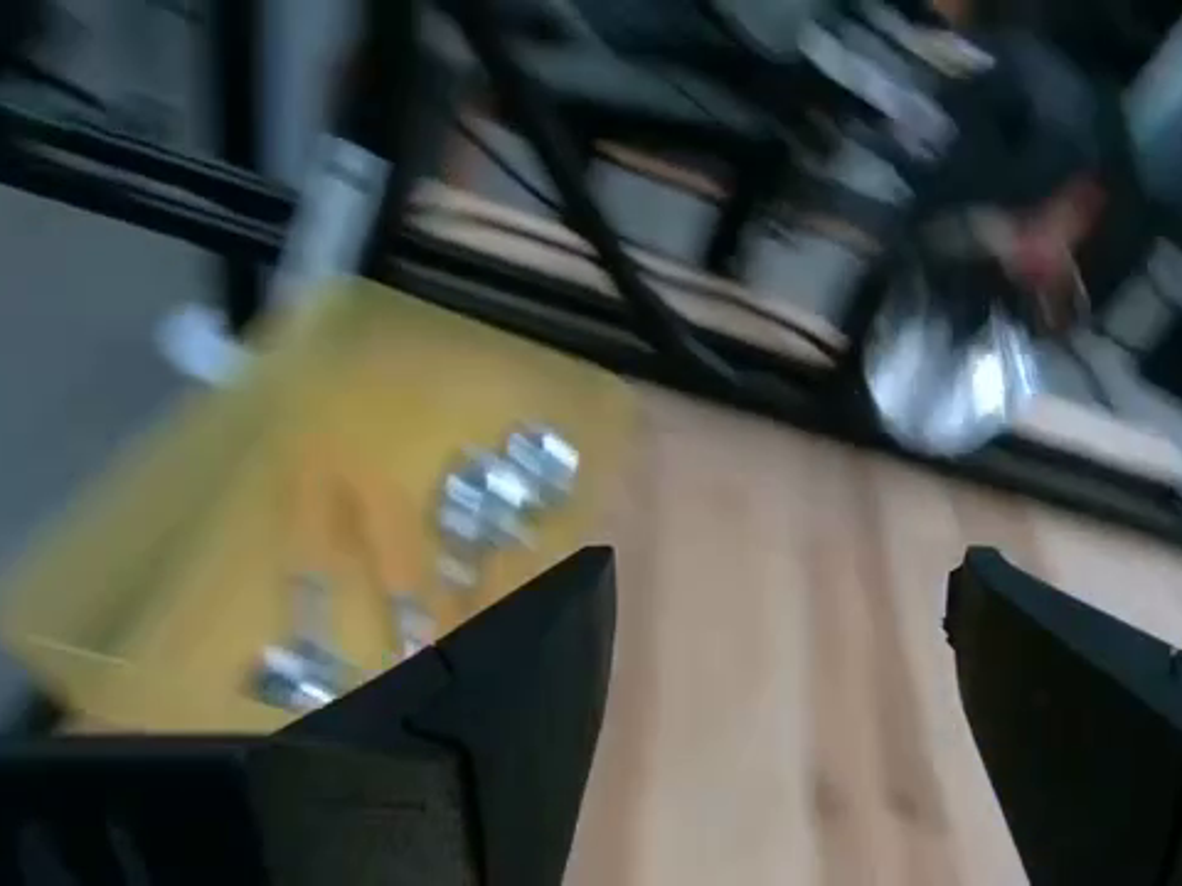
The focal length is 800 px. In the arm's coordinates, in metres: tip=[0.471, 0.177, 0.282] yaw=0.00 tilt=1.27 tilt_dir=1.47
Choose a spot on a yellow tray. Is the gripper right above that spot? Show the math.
Yellow tray: pixel (141, 611)
Spot straight below the gripper: below the picture
Offset right in the picture ≈ -0.185 m
Offset up in the picture ≈ 0.151 m
Picture right, in the arm's axes = (cos(yaw), sin(yaw)) = (cos(0.00), sin(0.00)) = (1.000, 0.000)
Picture up, in the arm's axes = (-sin(yaw), cos(yaw)) = (0.000, 1.000)
Move = offset right × picture right + offset up × picture up = -0.185 × (1.000, 0.000) + 0.151 × (0.000, 1.000) = (-0.185, 0.151) m
Goal = tip + move = (0.471, 0.177) + (-0.185, 0.151) = (0.286, 0.328) m
Length of the move = √((-0.185)² + 0.151²) = 0.239 m
Lined up (within 0.02 m)? 0.239 ≥ 0.02, so no
